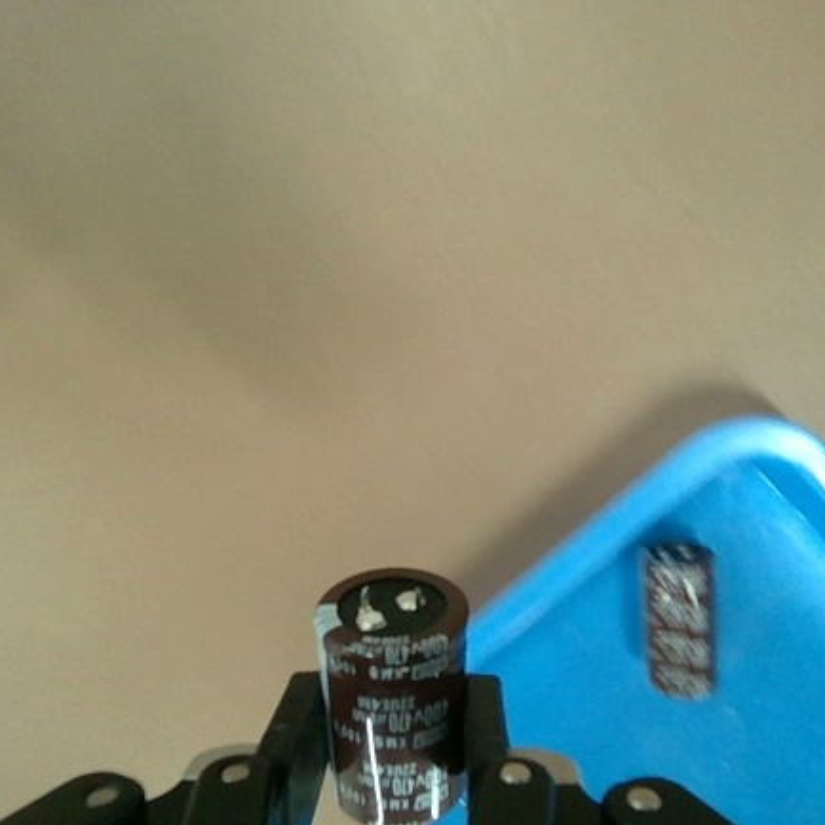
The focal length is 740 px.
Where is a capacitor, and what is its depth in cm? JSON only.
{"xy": [388, 626], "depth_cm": 14.0}
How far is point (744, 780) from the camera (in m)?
0.34
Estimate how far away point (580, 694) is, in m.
0.35
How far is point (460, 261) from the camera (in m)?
0.30
